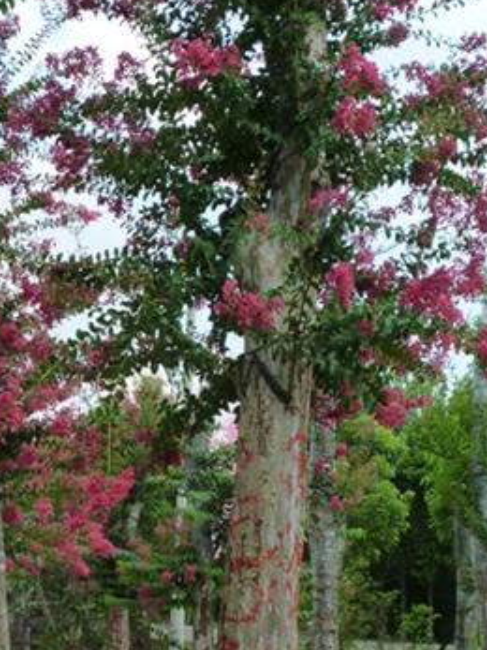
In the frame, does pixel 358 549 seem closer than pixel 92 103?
No

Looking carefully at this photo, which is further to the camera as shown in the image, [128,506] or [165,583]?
[128,506]

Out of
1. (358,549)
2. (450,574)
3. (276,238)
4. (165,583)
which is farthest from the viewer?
(450,574)

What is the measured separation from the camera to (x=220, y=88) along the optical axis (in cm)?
594

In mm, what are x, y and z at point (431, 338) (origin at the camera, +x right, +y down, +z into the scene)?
(1038, 73, 5743)

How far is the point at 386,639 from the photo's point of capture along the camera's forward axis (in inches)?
1119

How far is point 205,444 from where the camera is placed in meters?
16.6

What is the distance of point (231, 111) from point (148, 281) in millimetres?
1083

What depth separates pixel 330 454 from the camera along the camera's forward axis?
14.5 metres

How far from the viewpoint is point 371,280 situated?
6.06 m

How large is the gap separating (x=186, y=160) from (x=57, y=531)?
8850mm

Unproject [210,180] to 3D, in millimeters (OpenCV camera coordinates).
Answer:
(-200, -880, 6404)

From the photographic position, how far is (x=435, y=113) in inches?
250

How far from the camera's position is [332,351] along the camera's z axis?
544cm

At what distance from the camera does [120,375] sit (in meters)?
6.05

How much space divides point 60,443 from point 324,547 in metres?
5.58

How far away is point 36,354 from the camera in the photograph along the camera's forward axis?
9799mm

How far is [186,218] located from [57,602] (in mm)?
16842

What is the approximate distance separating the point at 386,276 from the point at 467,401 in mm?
7695

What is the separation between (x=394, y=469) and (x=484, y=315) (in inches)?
819

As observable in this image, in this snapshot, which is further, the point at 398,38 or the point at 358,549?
the point at 358,549

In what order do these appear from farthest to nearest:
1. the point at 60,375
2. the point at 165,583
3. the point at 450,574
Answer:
the point at 450,574
the point at 165,583
the point at 60,375

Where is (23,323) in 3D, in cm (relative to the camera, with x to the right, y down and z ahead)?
(-210, -2, 997)
